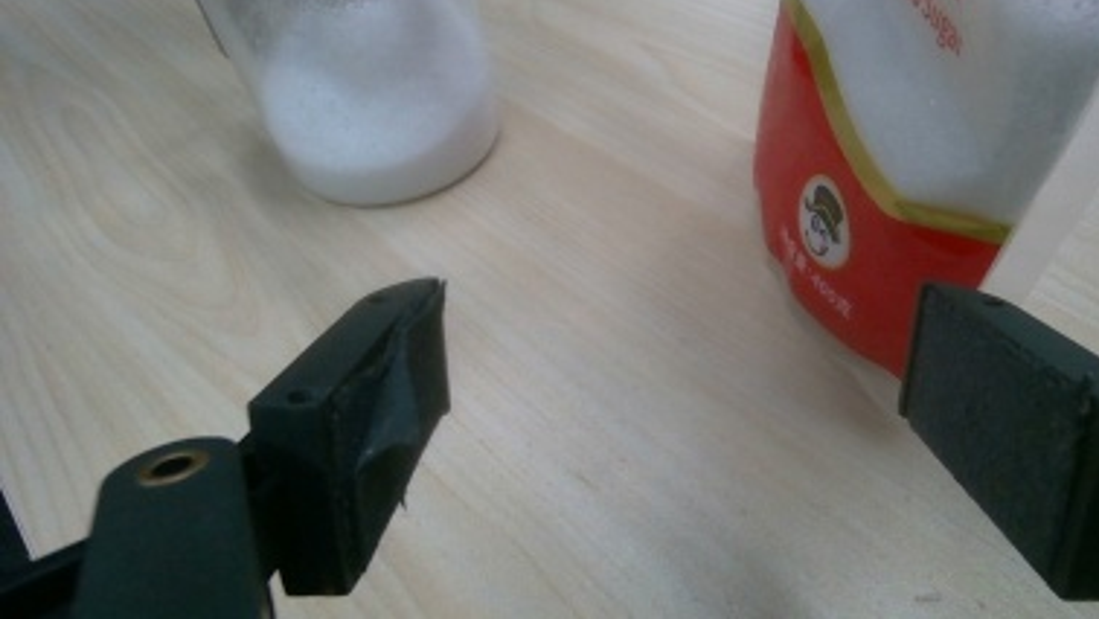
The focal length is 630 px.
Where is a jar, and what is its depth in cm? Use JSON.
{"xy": [335, 1], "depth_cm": 16.4}
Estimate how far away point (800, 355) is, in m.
0.17
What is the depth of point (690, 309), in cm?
18.2
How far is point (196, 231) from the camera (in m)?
0.21
